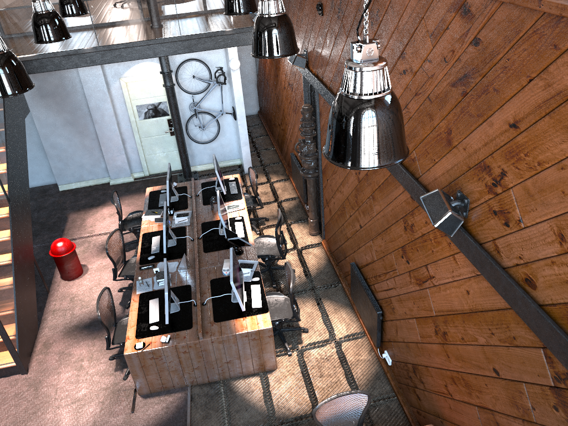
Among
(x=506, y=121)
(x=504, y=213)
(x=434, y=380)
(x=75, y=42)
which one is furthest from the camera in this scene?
(x=75, y=42)

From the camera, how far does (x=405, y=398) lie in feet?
18.5

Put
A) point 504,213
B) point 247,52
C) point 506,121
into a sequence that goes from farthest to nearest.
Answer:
point 247,52
point 504,213
point 506,121

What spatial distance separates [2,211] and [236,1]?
4215mm

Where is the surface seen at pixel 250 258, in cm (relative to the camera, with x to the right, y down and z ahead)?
(-47, 65, 702)

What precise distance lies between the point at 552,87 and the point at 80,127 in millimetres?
9786

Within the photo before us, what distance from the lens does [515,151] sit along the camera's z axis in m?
2.84

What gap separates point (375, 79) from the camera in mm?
2312

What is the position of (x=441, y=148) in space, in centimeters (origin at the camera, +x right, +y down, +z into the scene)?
(119, -48, 370)

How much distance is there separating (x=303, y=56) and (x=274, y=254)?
9.84ft

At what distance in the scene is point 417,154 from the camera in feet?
13.6

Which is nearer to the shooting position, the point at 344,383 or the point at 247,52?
the point at 344,383

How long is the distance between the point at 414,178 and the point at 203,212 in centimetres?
469

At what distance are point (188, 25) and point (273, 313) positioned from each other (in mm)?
5144

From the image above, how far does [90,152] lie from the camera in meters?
10.7

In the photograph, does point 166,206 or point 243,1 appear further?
point 166,206

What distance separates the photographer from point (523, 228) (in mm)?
2901

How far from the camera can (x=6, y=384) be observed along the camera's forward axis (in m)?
6.38

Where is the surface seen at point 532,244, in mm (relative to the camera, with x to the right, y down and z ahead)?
(1429, 180, 2833)

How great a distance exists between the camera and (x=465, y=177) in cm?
343

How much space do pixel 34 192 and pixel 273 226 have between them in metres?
5.72

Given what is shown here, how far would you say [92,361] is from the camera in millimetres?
6595
